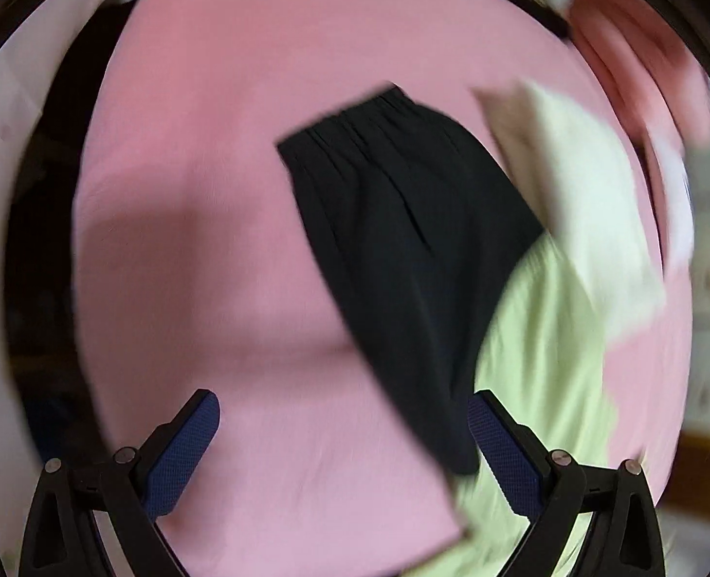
Range to the black cuff located at (405, 250) (cm)? Use a full sentence.
The depth at the black cuff located at (405, 250) is 17.6 centimeters.
The surface at (520, 202) is less than 8.1 centimeters from camera, true? Return a boolean.
False
distance camera the surface at (118, 260)
Give it in cm. Use a full sentence.
Relative to the camera, the surface at (118, 260) sits at a depth of 15.8 centimeters.
Depth reading at the surface at (137, 327) (cm)? Use a full sentence.
The depth at the surface at (137, 327) is 15.9 centimeters.
What is the true 3D distance from the black cuff located at (405, 250) to the surface at (137, 327) (cm)? Use a full sentence.
Measured in 3D, the distance from the black cuff located at (405, 250) to the surface at (137, 327) is 18.0 centimeters.
What depth does the camera see the surface at (235, 307) at (cm)? Use a full sentence.
The surface at (235, 307) lies at roughly 17.6 centimeters from the camera.
How far off is the surface at (132, 228) from whoever took this picture (cm)? Use a full sentence.
The surface at (132, 228) lies at roughly 16.3 centimeters from the camera.
